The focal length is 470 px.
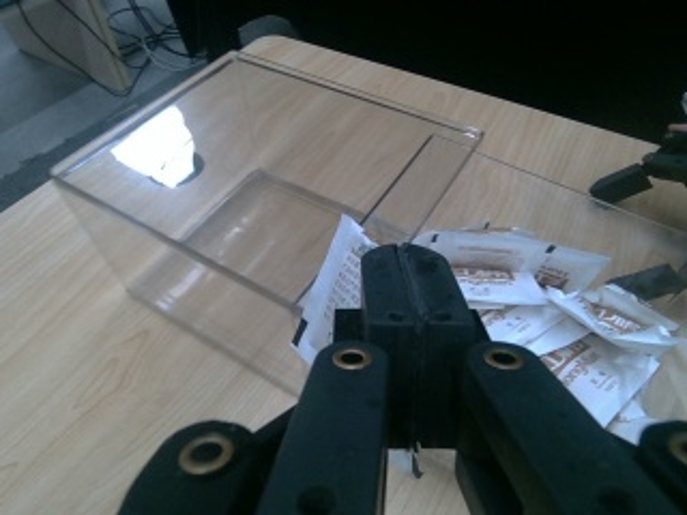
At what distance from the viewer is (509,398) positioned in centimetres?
6.3

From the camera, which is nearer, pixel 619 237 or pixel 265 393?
pixel 619 237

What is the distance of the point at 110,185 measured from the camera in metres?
0.281

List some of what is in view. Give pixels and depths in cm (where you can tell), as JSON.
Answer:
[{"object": "sachet", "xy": [333, 286]}, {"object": "box", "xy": [222, 140], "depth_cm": 35.8}]

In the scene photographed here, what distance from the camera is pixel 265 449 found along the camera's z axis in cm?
6.3

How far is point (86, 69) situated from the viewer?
153.1 cm

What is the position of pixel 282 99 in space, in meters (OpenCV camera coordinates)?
(-0.044, -0.113, 0.334)

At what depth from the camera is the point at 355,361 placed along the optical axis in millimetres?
75

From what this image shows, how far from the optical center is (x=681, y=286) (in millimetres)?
254

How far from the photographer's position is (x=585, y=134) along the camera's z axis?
0.444 m

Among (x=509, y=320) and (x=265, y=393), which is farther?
(x=265, y=393)

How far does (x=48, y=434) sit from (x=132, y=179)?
0.159 meters

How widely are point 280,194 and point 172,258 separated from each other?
17.3cm

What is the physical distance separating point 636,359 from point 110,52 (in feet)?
5.335

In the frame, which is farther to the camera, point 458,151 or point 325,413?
point 458,151

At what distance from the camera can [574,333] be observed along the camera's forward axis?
238mm

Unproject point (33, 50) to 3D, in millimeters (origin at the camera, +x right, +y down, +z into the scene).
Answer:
(-1108, -741, 1674)

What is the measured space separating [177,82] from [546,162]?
1.447 meters
